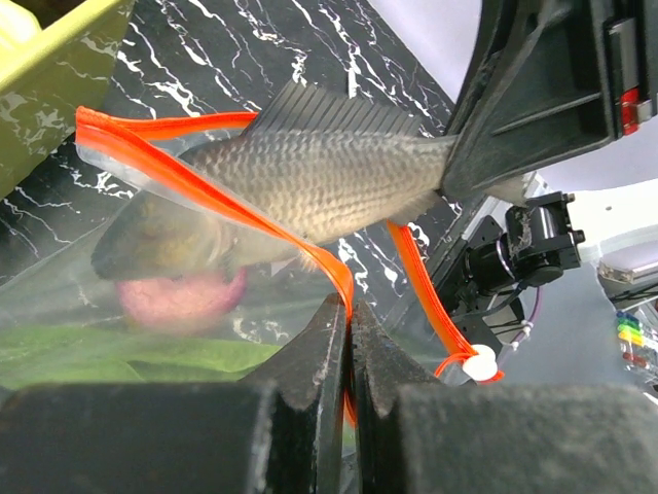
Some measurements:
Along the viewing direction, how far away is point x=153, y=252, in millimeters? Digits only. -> 184
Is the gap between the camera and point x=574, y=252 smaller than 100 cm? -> Yes
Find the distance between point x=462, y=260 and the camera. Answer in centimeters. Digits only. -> 55.6
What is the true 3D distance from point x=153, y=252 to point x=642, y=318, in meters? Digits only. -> 0.840
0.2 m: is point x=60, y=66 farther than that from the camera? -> Yes
